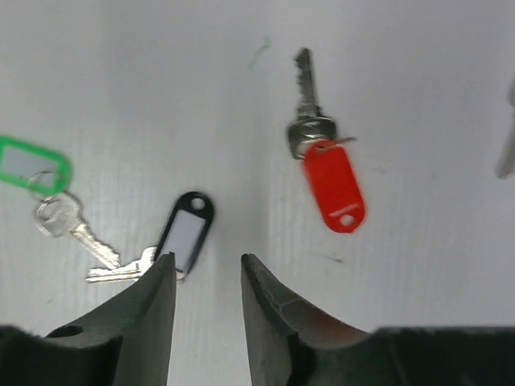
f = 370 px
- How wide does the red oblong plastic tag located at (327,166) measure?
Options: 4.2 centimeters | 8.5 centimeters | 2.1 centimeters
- 2.1 centimeters
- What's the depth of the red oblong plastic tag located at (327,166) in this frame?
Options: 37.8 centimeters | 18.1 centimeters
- 18.1 centimeters
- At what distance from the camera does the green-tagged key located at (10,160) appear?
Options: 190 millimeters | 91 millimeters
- 190 millimeters
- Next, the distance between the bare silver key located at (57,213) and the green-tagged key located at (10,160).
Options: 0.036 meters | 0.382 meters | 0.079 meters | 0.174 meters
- 0.036 meters
